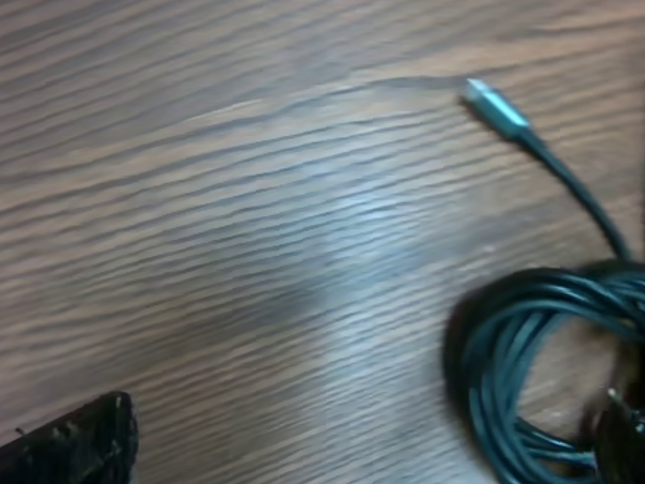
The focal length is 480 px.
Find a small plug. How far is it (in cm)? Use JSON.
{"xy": [487, 101], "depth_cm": 19.3}
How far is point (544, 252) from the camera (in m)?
0.198
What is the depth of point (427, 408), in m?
0.183
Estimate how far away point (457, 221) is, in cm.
19.2
